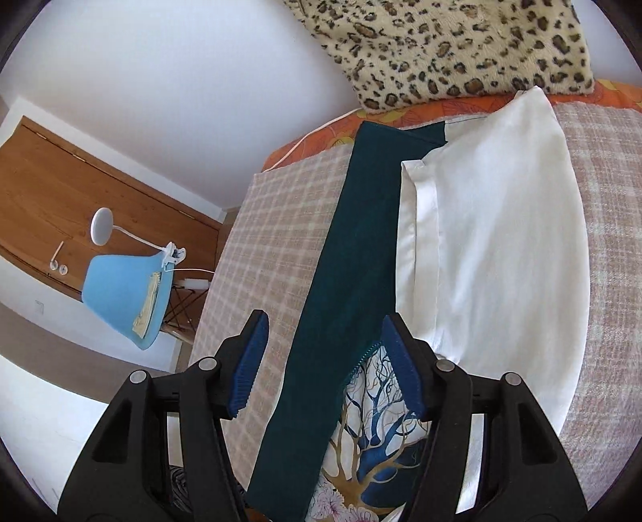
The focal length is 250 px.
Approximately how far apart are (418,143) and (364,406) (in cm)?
27.4

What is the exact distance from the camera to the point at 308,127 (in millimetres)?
541

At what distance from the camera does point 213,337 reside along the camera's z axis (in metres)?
0.446

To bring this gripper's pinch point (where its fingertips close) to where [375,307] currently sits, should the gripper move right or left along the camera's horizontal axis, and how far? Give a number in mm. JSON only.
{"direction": "right", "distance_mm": 45}

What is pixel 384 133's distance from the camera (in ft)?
0.924

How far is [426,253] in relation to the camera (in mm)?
187

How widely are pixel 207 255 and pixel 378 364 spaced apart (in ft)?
5.405

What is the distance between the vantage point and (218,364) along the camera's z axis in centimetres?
7.2

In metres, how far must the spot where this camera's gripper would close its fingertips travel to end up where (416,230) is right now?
0.120

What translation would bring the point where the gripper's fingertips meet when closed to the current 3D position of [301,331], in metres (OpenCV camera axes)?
(-0.025, 0.050, 0.141)

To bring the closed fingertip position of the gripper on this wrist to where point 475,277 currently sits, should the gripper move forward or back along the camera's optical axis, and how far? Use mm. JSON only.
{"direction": "forward", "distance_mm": 40}

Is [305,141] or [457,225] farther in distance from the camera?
[305,141]

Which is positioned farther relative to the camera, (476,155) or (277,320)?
(277,320)

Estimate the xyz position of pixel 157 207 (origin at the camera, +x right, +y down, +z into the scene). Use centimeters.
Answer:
(-107.8, -30.3, 134.0)

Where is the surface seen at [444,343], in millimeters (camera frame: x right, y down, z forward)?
(93, 69, 167)

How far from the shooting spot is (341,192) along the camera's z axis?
1.008 feet

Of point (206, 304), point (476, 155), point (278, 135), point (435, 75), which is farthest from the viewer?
point (278, 135)

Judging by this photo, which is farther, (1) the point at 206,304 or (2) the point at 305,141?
(1) the point at 206,304

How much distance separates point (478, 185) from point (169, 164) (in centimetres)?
138.7

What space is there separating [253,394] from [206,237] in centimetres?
154.5

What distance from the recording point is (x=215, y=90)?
0.492 metres

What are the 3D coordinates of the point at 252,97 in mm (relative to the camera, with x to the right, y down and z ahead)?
(-170, -375, 492)

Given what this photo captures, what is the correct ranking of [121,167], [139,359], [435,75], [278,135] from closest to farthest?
1. [435,75]
2. [278,135]
3. [121,167]
4. [139,359]

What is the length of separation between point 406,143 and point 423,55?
0.128m

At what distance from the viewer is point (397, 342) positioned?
0.105 metres

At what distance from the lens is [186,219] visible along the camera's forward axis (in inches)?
59.82

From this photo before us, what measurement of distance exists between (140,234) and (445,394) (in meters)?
1.620
